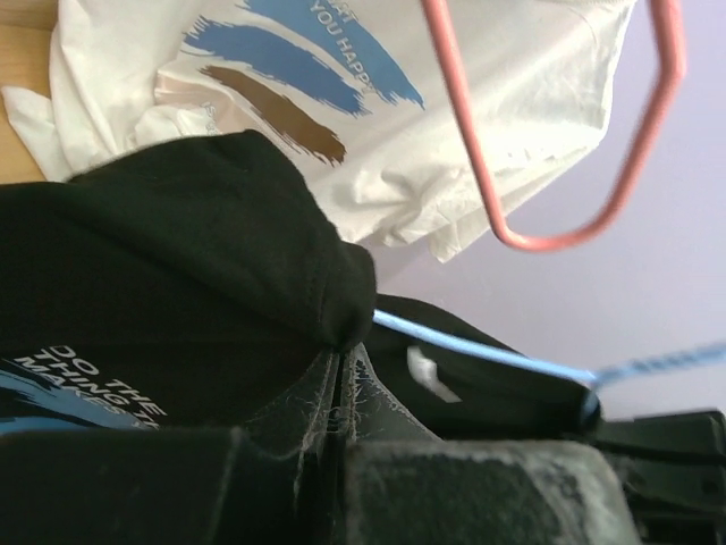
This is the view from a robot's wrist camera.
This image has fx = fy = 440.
delta depth the spot at (415,354) vs the spot at (320,251)? Answer in a sentence.
It's 74 mm farther away.

Tell me: the spot at (642,466) or the spot at (492,51), which is nearer the camera? Answer in a sentence.
The spot at (642,466) is nearer the lens.

Compute the depth difference, the spot at (128,24) minus the spot at (44,256). Answer in a sentence.
The spot at (128,24) is 238 mm farther back.

